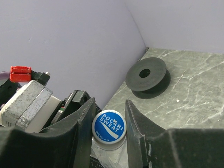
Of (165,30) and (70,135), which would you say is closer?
(70,135)

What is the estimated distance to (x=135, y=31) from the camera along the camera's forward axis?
2.783 ft

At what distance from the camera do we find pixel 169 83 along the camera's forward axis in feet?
2.19

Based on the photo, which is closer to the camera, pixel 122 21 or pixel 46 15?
pixel 46 15

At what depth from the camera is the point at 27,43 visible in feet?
1.81

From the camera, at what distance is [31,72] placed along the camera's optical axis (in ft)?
0.52

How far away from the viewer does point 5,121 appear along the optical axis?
5.16 inches

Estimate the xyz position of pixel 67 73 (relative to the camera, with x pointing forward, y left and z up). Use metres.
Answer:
(0.666, 0.194, 0.043)

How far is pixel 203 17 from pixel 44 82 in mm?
629

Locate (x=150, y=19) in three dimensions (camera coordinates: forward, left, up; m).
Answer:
(0.740, -0.191, 0.319)

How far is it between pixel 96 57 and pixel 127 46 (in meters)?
0.20

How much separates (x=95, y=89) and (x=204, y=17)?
1.824 ft

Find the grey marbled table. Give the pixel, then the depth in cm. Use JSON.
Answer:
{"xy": [210, 80], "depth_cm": 57.3}

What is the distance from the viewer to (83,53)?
0.69m

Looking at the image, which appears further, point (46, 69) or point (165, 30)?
point (165, 30)

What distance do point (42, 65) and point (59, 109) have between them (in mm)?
466

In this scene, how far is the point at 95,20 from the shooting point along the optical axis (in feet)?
2.27

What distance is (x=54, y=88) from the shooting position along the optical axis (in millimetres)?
644
